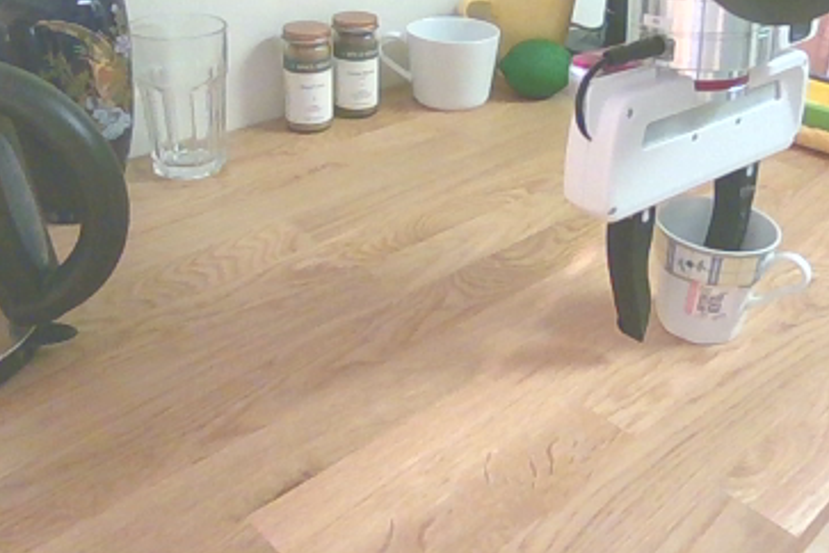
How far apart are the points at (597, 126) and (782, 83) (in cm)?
16.8
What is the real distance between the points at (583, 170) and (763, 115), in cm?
15.1
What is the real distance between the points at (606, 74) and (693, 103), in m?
0.071
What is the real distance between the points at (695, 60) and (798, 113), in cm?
13.9
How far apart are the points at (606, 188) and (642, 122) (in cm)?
4.4
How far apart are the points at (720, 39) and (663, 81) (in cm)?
3.8
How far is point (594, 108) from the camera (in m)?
0.490
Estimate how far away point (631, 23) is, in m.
0.528
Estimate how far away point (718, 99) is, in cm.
54.2
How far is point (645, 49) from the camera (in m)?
0.501
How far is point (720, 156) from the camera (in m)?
0.556
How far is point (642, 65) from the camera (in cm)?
50.6
